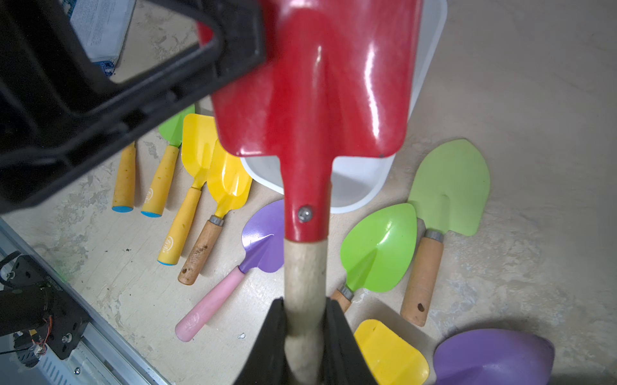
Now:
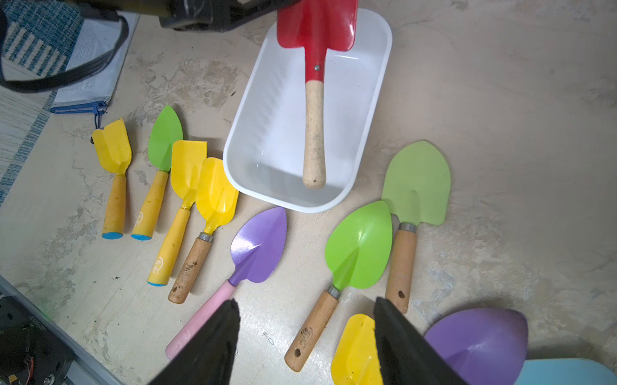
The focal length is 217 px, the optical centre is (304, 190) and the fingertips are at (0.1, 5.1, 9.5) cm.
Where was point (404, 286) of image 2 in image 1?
[424, 299]
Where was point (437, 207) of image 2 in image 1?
[469, 216]
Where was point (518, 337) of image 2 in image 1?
[542, 364]
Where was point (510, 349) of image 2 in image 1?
[531, 375]
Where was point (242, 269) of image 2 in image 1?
[253, 257]
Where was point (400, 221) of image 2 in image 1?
[426, 227]
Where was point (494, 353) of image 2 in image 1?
[512, 375]
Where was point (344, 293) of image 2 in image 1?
[357, 294]
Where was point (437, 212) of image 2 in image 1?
[469, 221]
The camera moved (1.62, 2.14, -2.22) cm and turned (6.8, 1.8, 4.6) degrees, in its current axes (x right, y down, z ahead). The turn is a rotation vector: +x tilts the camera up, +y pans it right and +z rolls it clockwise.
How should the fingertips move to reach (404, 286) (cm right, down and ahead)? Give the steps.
Same point in image 1: (424, 299)
Lens distortion: small
With the camera's turn undone = (424, 299) rotated by (-6.8, -1.8, -4.6) degrees = (433, 320)
Parallax in y = 320 - 286 = 34 px
Pixels from centre = 320 - 190 = 130 px
Depth = (focal length * move down - pixels from centre * move ahead) / parallax = (217 * 2.14 - 130 * (-2.22)) / 34 = (464.38 - (-288.6)) / 34 = 752.98 / 34 = 22.1 cm
Right of the camera: about 10.1 cm
Down from the camera: about 9.1 cm
From the fingertips = (right, down, depth) - fingertips = (10.1, 9.1, 22.1) - (0.1, 5.1, 9.5) = (10.0, 4.0, 12.6) cm
Would the fingertips close on that exact spot? no
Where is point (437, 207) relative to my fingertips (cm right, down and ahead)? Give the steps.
Same point in image 1: (469, 216)
Lens distortion: small
With the camera's turn undone = (469, 216) rotated by (-6.8, -1.8, -4.6) degrees = (464, 229)
Parallax in x = 464 - 437 = 27 px
Pixels from centre = 464 - 304 = 160 px
Depth = (focal length * move right - pixels from centre * move ahead) / parallax = (217 * 1.62 - 160 * (-2.22)) / 27 = (351.54 - (-355.2)) / 27 = 706.74 / 27 = 26.2 cm
Right of the camera: about 16.0 cm
Down from the camera: about 1.9 cm
From the fingertips = (right, down, depth) - fingertips = (16.0, 1.9, 26.2) - (0.1, 5.1, 9.5) = (15.9, -3.2, 16.7) cm
Would the fingertips close on that exact spot? no
